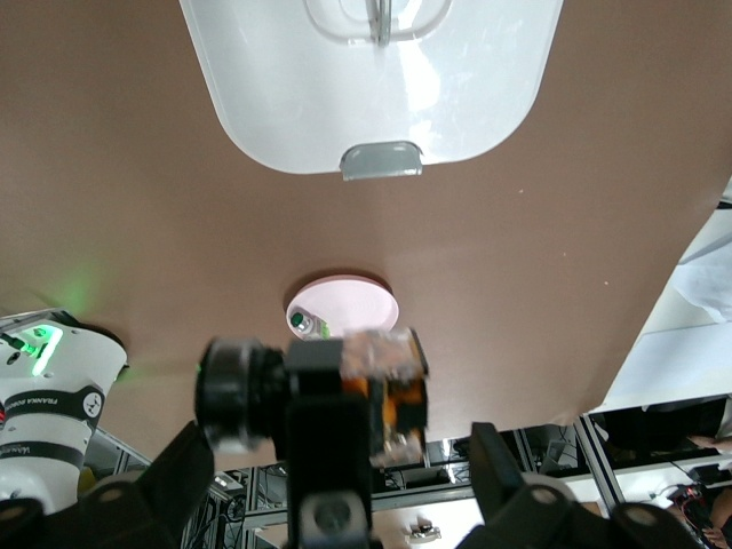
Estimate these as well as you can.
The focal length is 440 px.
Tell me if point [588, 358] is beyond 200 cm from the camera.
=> No.
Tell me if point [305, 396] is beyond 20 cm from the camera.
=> No.
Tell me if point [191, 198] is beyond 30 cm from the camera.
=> Yes.
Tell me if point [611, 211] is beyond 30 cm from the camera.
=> Yes.
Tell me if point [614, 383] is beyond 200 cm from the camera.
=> No.
